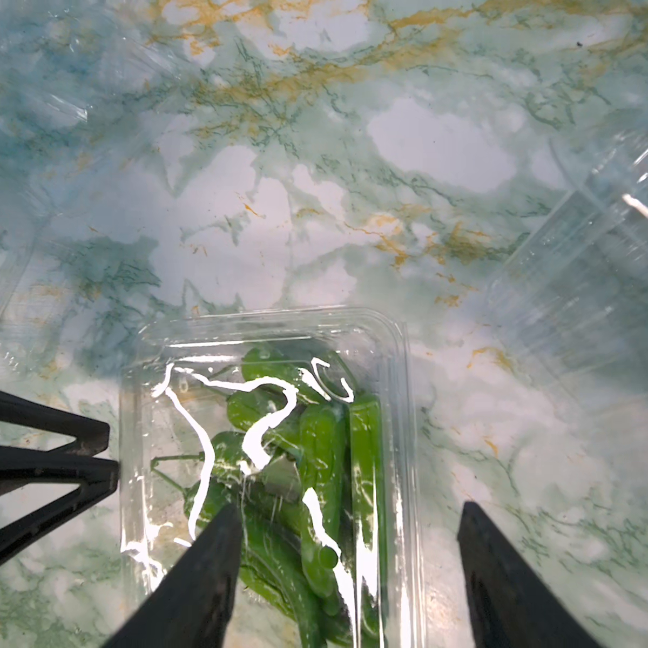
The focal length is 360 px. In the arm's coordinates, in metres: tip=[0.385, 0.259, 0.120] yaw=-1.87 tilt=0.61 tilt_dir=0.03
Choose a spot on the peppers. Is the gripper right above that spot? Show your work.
Peppers: at (323, 449)
Going straight down, the gripper lands at: (377, 449)
Gap right in the image ≈ -0.025 m
Gap up in the image ≈ 0.001 m
Image right, in the arm's axes = (cos(yaw), sin(yaw)) = (cos(-1.87), sin(-1.87)) = (-0.295, -0.956)
Image up, in the arm's axes = (-sin(yaw), cos(yaw)) = (0.956, -0.295)
Move = gap right * image right + gap up * image up = -0.025 * (-0.295, -0.956) + 0.001 * (0.956, -0.295) = (0.008, 0.024) m
New position = tip + move = (0.385, 0.259) + (0.008, 0.024) = (0.393, 0.283) m
Distance to move = sqrt(0.008^2 + 0.024^2) = 0.025 m
Lined up (within 0.02 m)? 0.025 >= 0.02, so no
